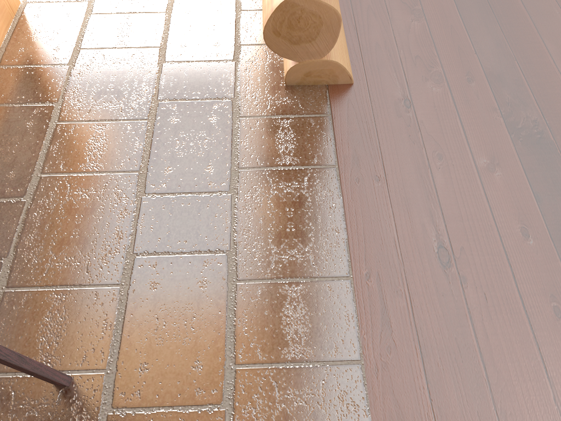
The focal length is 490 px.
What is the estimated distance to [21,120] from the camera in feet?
7.18

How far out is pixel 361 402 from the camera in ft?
4.92

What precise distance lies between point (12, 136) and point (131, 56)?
69cm

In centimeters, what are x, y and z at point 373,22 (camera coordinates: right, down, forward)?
(50, -100, 260)

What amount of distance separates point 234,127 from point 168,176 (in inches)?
14.9

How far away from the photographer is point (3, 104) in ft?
7.37

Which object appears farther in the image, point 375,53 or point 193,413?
point 375,53

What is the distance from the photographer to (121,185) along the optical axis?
198 centimetres

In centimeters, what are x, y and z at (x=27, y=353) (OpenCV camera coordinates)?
(-83, 47, 159)

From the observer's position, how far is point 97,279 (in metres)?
1.74

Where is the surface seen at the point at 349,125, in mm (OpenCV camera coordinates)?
(307, -380, 2169)

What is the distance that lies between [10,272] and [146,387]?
0.68 meters

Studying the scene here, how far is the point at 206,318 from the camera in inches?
65.2

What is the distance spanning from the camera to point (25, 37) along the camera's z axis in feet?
8.31

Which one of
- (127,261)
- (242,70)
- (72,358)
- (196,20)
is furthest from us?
(196,20)

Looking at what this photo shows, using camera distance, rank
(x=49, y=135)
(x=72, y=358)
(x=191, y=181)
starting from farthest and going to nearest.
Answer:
(x=49, y=135), (x=191, y=181), (x=72, y=358)

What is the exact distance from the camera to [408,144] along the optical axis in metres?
2.10

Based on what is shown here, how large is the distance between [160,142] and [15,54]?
101 cm

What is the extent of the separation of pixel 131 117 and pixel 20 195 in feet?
1.88

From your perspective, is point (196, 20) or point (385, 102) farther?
point (196, 20)

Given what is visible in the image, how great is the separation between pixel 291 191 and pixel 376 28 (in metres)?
1.17

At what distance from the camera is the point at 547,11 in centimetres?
265

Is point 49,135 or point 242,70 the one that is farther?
point 242,70
